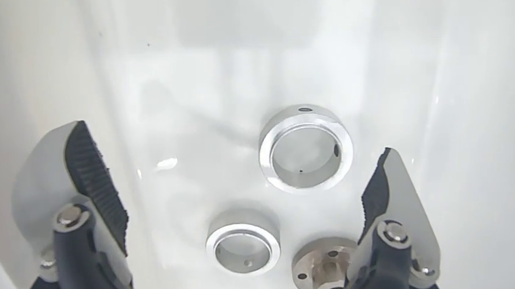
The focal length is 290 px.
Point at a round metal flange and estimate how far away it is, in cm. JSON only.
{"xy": [305, 147], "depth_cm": 16.7}
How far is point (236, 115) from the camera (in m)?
0.163
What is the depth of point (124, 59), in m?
0.153
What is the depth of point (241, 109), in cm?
16.1
